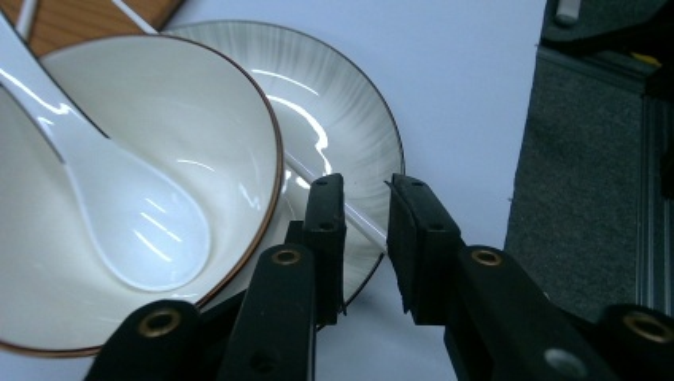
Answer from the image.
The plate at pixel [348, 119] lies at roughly 19 centimetres from the camera.
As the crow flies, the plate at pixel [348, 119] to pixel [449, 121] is 7 centimetres.
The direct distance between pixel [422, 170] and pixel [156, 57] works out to 14 centimetres.
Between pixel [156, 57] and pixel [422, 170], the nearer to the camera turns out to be pixel [156, 57].
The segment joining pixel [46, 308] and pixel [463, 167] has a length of 20 centimetres.
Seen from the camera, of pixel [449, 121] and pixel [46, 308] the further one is pixel [449, 121].
